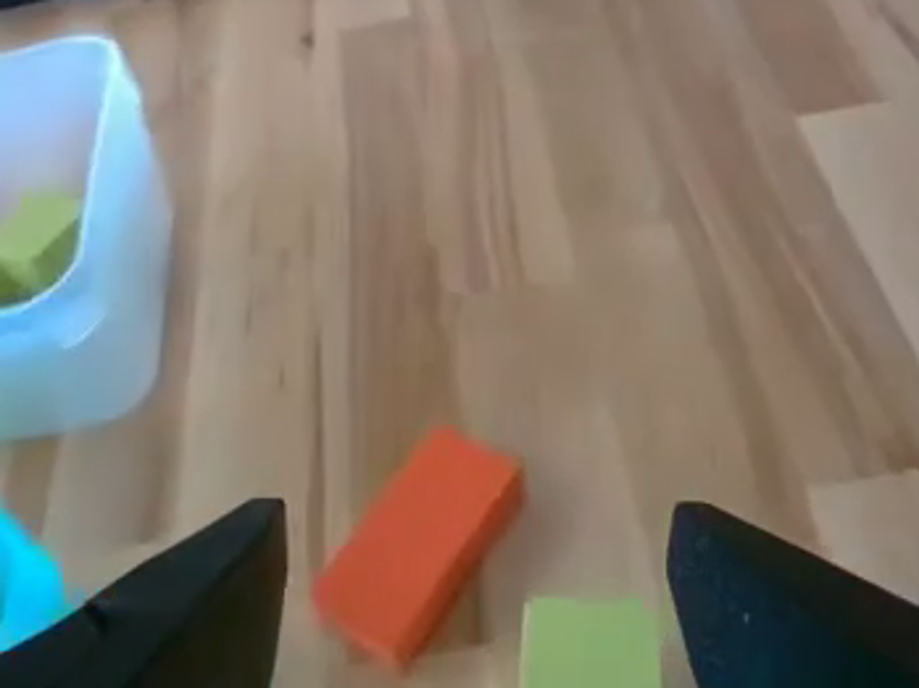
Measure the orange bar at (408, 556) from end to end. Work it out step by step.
Real size ≈ 6.2 cm
Endpoints: (352, 638), (485, 448)
Size in pixels = sqrt((485 - 352)^2 + (638 - 448)^2) = 232 px
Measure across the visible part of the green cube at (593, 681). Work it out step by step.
Real size ≈ 2.9 cm
Endpoints: (523, 679), (659, 684)
Size in pixels = sqrt((659 - 523)^2 + (684 - 679)^2) = 136 px
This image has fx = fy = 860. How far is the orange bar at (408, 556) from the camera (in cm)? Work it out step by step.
Distance from the camera = focal length * real size / size in pixels = 860 * 6.2 / 232 = 23.0 cm
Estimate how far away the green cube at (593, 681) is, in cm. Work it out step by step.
Distance from the camera = focal length * real size / size in pixels = 860 * 2.9 / 136 = 18.3 cm
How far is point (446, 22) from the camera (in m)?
0.38
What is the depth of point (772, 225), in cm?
28.2
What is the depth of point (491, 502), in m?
0.23
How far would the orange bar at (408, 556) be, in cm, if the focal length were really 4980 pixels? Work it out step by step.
Distance from the camera = focal length * real size / size in pixels = 4980 * 6.2 / 232 = 133.1 cm
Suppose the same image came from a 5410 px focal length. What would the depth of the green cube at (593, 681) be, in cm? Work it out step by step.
Distance from the camera = focal length * real size / size in pixels = 5410 * 2.9 / 136 = 115.4 cm
